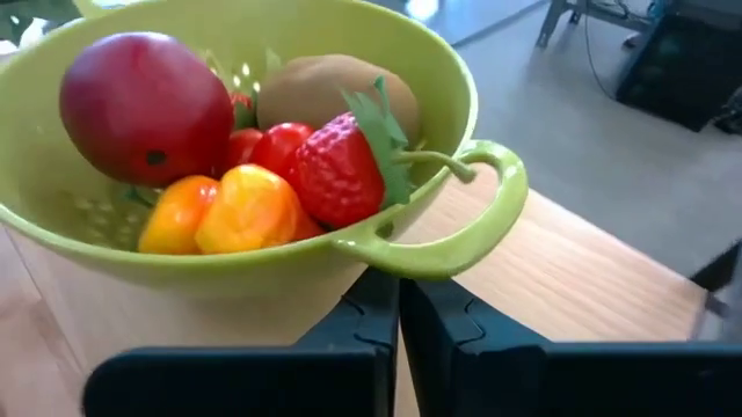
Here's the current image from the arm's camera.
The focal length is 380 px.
[request] What is the green bowl located at 464,93's position relative to the fingertips, in the tool frame? I need it in m.
[reply] right: 0.02 m; up: 0.05 m; forward: 0.04 m
